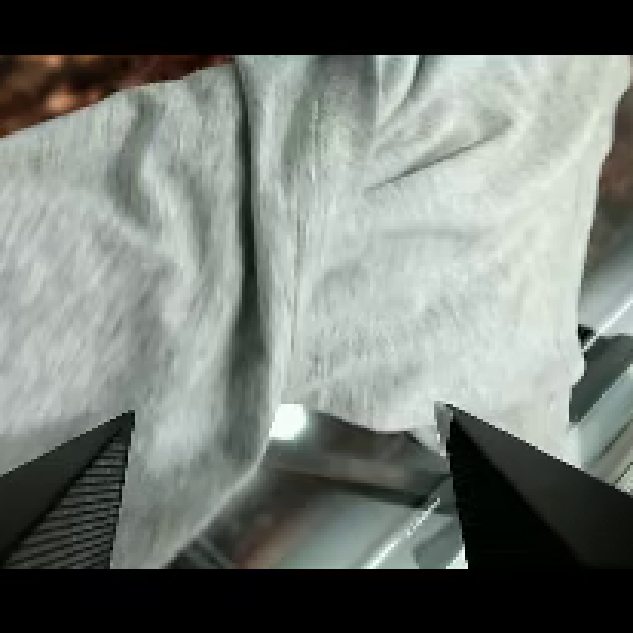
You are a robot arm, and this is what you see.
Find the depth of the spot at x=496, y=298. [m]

0.365 meters

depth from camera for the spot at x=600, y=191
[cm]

41.2 centimeters

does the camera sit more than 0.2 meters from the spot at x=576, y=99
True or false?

true

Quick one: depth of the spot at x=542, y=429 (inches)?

16.9 inches

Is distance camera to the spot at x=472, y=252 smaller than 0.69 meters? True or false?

true

